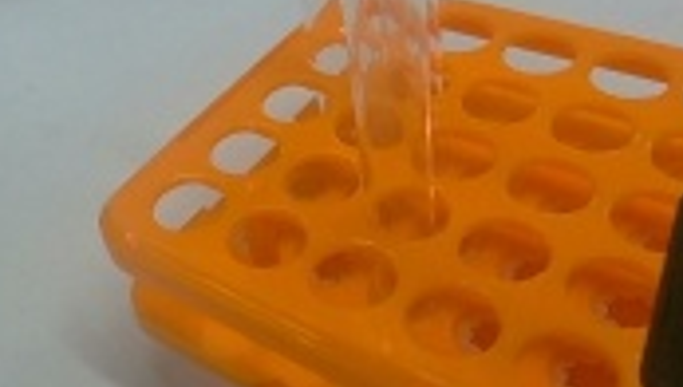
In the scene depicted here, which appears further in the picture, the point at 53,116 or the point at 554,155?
the point at 53,116

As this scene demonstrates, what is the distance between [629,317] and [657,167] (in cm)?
4.1

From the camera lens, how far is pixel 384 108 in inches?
7.09

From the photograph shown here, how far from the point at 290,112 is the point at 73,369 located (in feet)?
0.317

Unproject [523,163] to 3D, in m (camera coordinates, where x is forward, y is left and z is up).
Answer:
(0.208, -0.040, 0.006)

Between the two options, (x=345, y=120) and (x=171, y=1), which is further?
(x=171, y=1)

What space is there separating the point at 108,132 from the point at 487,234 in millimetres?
159

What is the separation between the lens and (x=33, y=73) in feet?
1.086

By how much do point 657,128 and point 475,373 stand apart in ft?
0.268

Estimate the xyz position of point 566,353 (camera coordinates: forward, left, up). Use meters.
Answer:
(0.173, -0.041, -0.031)

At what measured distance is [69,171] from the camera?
288 mm

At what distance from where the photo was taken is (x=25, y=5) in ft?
1.214

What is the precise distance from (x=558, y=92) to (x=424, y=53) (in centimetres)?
6.5

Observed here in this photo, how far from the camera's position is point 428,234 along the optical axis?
7.72 inches

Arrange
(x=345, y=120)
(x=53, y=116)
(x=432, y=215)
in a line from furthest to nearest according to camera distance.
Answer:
1. (x=53, y=116)
2. (x=345, y=120)
3. (x=432, y=215)

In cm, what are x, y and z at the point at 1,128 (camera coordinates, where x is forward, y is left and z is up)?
(30.7, 12.7, 2.5)

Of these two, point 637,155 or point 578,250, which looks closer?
point 578,250

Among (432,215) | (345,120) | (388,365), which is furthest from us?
(345,120)

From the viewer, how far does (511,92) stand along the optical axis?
0.753 feet

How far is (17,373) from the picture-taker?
0.742 feet

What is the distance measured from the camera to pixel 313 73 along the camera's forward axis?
238mm

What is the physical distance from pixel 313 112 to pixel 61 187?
0.103 metres

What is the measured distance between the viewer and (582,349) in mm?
172
